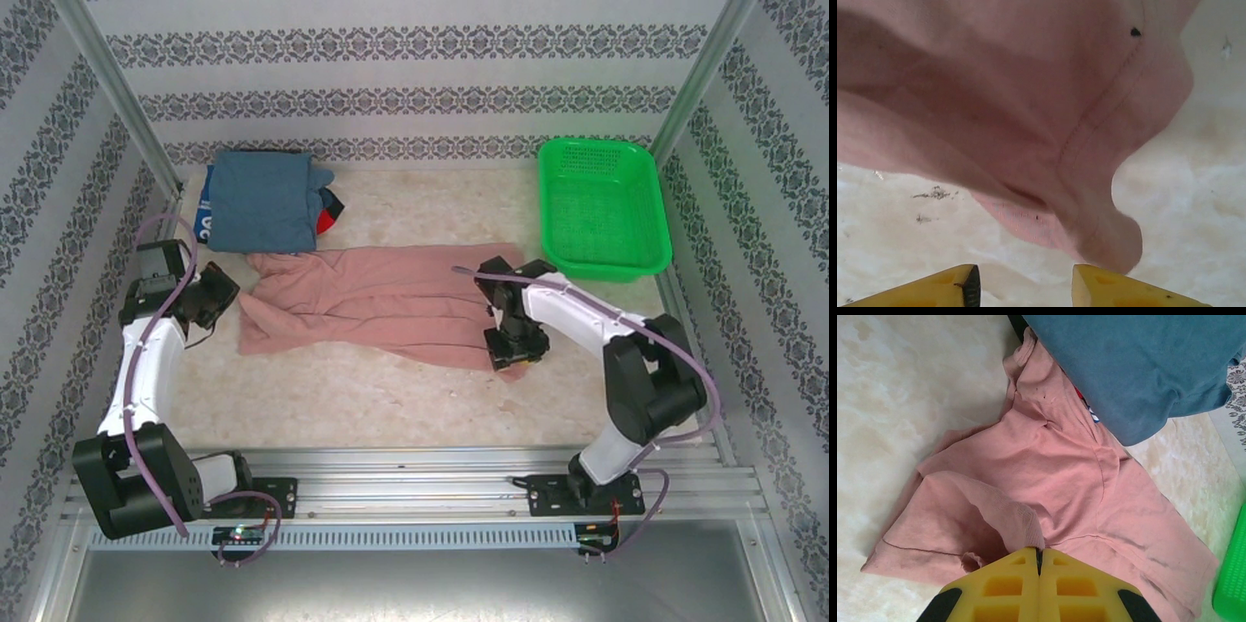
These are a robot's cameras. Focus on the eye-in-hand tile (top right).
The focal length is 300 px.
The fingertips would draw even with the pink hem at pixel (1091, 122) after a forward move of 4.2 cm.
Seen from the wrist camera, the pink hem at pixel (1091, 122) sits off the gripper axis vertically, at 3.7 cm up.
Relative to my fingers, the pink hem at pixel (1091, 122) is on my right.
